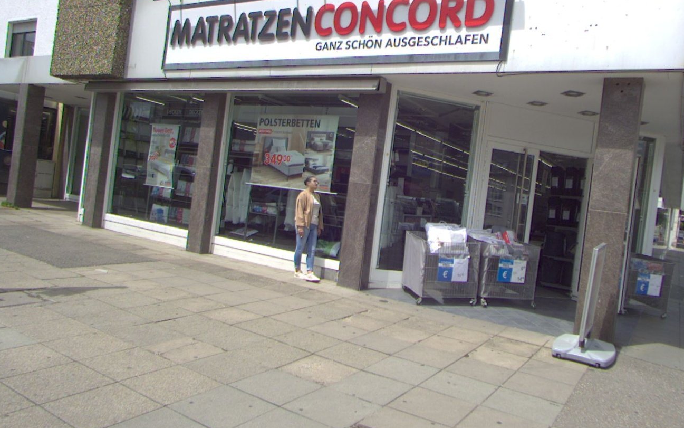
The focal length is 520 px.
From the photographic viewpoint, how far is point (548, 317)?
6.71 meters

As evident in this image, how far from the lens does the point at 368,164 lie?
735 centimetres

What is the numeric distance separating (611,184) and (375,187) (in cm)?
305

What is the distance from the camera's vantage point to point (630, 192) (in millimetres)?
5480

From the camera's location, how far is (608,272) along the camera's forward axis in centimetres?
557

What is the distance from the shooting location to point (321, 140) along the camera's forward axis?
8.22m

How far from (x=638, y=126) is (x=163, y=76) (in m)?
7.62

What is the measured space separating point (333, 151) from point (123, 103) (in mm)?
5550

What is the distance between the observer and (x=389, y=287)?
755 cm

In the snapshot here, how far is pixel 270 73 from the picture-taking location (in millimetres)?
7962

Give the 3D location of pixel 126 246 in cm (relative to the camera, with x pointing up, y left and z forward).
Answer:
(-54, 367, 912)

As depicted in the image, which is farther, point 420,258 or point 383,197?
point 383,197

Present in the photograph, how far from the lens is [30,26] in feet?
59.4

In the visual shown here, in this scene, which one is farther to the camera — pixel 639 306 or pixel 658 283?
pixel 639 306

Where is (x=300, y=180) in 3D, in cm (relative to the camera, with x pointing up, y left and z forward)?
(53, 65, 843)

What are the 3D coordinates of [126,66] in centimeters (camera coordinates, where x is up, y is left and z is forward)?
(267, 404, 1001)

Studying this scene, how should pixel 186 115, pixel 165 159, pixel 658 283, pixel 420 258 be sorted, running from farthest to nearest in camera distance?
pixel 186 115, pixel 165 159, pixel 658 283, pixel 420 258

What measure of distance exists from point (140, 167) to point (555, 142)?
906cm

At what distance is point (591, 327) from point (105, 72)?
30.0 feet

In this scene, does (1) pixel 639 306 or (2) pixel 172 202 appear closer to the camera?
(1) pixel 639 306

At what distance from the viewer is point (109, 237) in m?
9.97

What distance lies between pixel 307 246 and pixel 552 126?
13.8ft

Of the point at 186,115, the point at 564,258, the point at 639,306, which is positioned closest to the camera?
the point at 639,306
